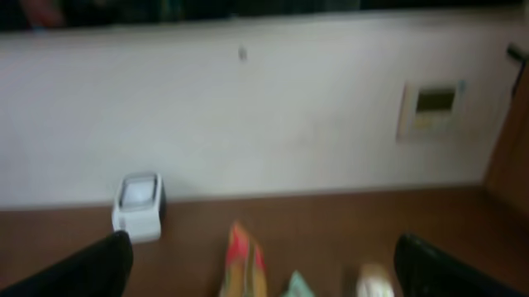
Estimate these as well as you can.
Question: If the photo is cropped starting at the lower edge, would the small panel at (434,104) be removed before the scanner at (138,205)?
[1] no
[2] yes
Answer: 1

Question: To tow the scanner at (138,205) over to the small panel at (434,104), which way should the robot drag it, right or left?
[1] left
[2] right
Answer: 2

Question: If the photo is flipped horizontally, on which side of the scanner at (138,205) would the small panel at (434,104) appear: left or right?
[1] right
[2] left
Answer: 2

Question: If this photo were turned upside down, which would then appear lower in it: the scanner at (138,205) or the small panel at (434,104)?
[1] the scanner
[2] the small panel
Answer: 2

